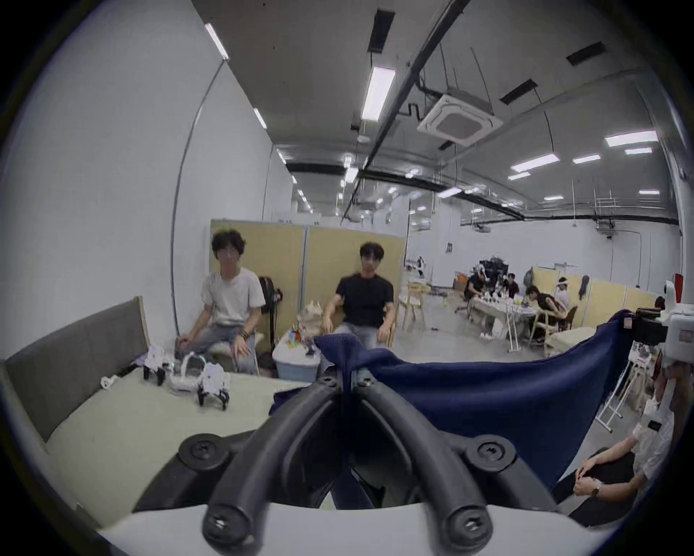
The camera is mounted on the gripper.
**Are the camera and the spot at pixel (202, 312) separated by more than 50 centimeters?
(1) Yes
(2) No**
1

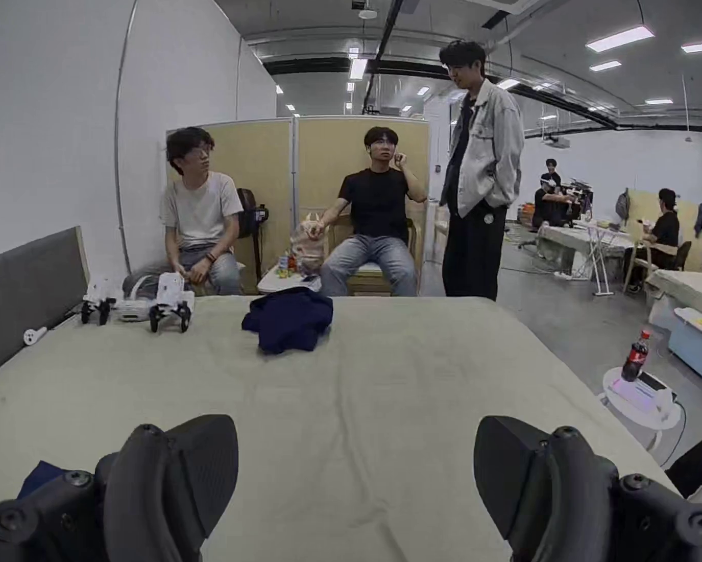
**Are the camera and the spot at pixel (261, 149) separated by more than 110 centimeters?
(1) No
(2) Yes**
2

